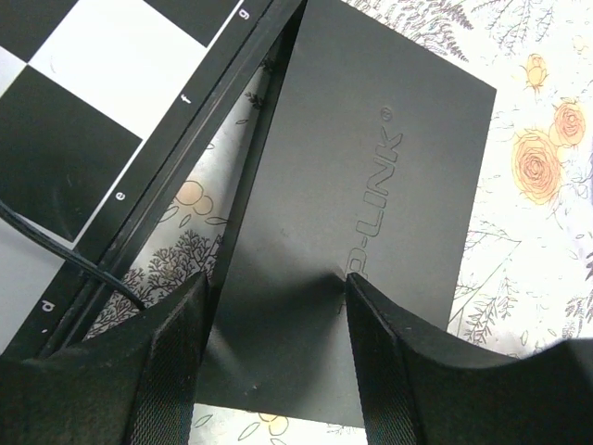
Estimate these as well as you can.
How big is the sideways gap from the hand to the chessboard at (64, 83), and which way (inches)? Roughly 2.3 in to the left.
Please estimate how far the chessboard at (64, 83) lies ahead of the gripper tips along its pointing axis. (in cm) It's 1.9 cm.
